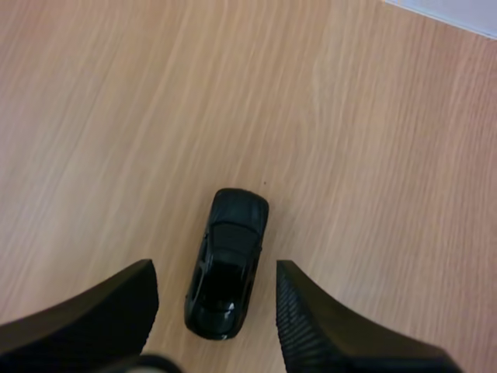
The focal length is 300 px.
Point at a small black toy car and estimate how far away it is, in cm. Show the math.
Position in the image: (218, 297)
Edges: (207, 338), (247, 191)
Size in pixels = √((247 − 207)² + (338 − 191)²) = 152 px
Real size ≈ 6.8 cm
Depth = focal length × real size ÷ size in pixels = 300 × 6.8 ÷ 152 = 13.4 cm
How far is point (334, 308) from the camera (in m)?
0.083
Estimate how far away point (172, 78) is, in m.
0.163
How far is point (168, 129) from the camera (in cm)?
15.9
